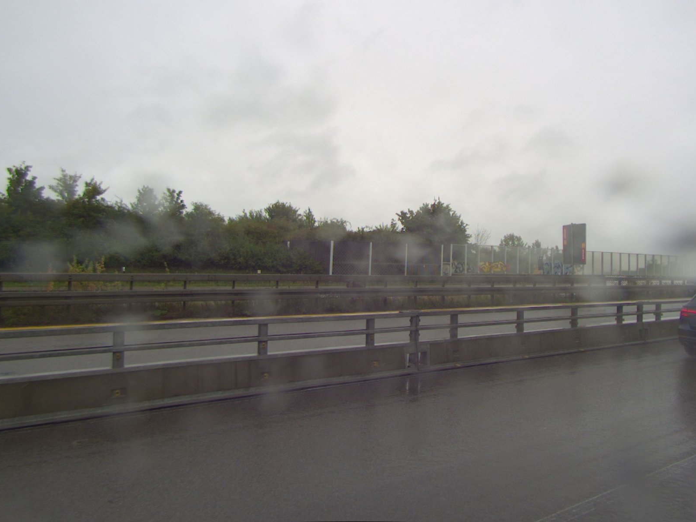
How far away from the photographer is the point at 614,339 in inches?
336

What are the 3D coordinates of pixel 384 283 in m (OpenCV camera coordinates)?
(1.27, 0.74, 14.73)

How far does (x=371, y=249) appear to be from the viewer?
41.6m

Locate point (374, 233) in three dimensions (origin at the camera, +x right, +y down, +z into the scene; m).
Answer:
(2.65, -2.67, 42.89)

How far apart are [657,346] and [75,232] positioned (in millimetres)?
36424

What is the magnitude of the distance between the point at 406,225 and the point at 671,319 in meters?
44.0

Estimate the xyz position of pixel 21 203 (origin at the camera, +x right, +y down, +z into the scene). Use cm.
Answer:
(-2399, -408, 3196)

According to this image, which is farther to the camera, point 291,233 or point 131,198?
point 291,233

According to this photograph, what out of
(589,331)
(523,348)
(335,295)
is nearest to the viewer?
(523,348)

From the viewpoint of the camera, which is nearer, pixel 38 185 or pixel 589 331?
pixel 589 331

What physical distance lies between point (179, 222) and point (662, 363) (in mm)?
37011

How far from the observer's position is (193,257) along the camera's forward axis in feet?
119

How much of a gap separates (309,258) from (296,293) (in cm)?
2642

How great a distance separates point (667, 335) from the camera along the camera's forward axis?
641 centimetres

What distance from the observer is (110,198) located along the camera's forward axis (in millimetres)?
35090

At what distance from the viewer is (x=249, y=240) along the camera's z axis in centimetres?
3873

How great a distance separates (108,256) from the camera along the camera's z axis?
32896mm

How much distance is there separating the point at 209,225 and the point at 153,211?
455 cm

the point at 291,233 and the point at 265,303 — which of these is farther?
the point at 291,233

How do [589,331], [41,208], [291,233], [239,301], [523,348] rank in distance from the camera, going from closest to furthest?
[523,348] → [589,331] → [239,301] → [41,208] → [291,233]

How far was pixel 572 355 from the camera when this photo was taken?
7801 mm

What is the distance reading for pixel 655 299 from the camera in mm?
6531

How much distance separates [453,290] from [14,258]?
30.4m
